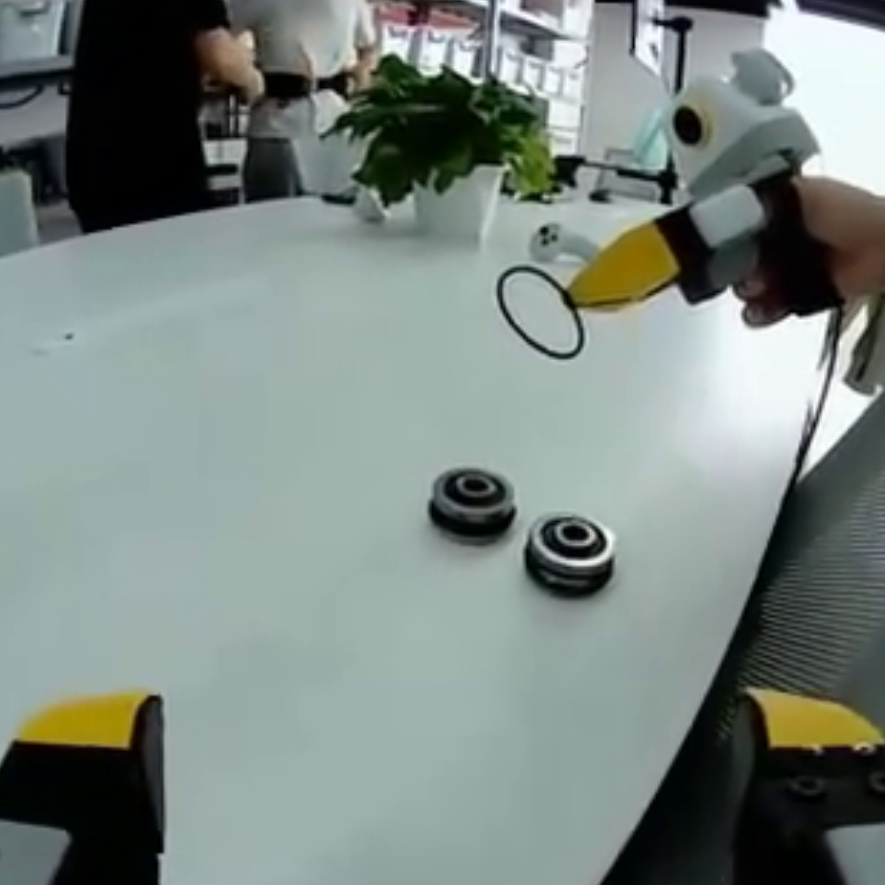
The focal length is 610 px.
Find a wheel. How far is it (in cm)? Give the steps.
Location: (472, 507)
Edges: (429, 505), (515, 505)
Span in pixels = 515 - 429 = 86 px
Real span ≈ 4.2 cm
Distance = focal length * real span / span in pixels = 610 * 4.2 / 86 = 29.8 cm
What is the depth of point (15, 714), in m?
0.17
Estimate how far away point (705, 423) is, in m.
0.43
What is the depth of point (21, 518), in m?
0.27
